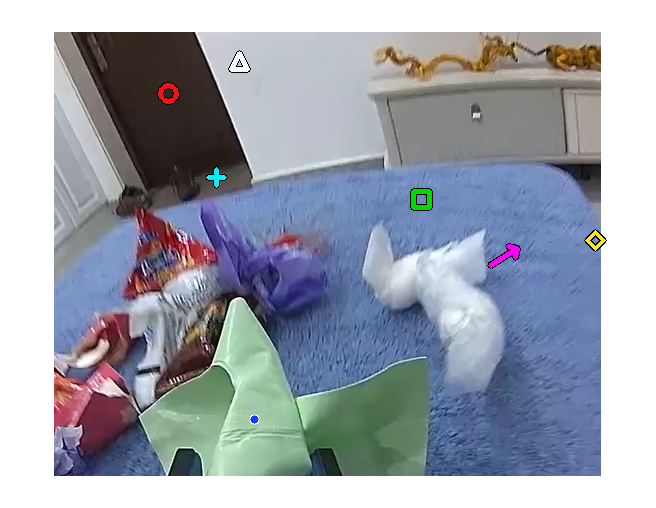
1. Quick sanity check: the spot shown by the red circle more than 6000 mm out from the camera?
No.
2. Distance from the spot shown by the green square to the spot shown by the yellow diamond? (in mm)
Approx. 161 mm.
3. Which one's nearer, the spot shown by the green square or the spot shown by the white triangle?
The spot shown by the green square.
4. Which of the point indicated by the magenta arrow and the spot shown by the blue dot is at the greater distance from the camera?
The point indicated by the magenta arrow.
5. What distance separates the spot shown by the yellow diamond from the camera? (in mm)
Approx. 283 mm.
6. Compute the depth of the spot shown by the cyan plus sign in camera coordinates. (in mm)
Approx. 2415 mm.
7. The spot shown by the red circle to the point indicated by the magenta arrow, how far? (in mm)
Approx. 2442 mm.
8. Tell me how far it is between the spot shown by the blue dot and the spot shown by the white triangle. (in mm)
Approx. 1744 mm.
